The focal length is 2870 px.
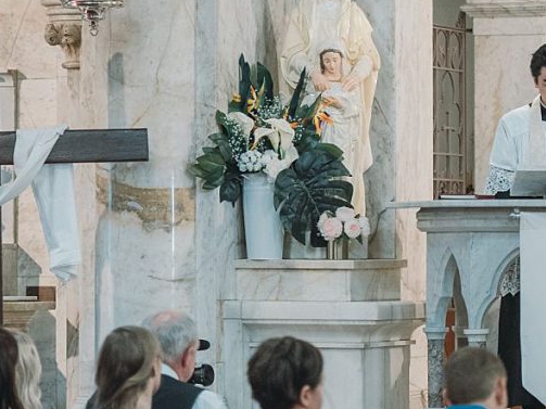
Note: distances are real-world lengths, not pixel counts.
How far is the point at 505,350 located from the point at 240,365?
5.37 feet

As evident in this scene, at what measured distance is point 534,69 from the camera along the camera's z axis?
40.7 ft

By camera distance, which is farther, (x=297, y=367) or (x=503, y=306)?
(x=503, y=306)

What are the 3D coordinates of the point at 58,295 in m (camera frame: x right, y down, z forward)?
(-1.17, 0.49, 15.57)

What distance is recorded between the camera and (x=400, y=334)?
14081 mm

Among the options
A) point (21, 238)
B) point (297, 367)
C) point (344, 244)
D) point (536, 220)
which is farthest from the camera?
point (21, 238)

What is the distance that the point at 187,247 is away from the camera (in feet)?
44.7

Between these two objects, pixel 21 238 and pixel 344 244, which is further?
pixel 21 238

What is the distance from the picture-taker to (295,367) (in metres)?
7.42

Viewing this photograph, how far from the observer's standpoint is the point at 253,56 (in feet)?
46.1

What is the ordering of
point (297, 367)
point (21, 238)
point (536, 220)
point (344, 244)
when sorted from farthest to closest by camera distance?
point (21, 238), point (344, 244), point (536, 220), point (297, 367)

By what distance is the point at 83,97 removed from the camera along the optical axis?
13878 millimetres

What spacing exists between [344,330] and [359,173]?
0.79m

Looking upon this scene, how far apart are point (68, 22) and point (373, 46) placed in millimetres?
2382

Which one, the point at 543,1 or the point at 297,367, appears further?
the point at 543,1

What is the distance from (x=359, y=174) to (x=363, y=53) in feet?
1.92

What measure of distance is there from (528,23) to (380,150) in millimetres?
3115

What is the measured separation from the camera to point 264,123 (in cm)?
1363

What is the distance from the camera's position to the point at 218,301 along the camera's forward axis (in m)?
13.8

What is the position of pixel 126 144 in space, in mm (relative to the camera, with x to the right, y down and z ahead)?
(-629, -256, 12320)

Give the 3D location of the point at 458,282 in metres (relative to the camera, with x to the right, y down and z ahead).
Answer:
(0.87, 0.37, 13.47)

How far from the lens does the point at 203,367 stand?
41.5 ft

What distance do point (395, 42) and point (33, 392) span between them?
20.8 ft
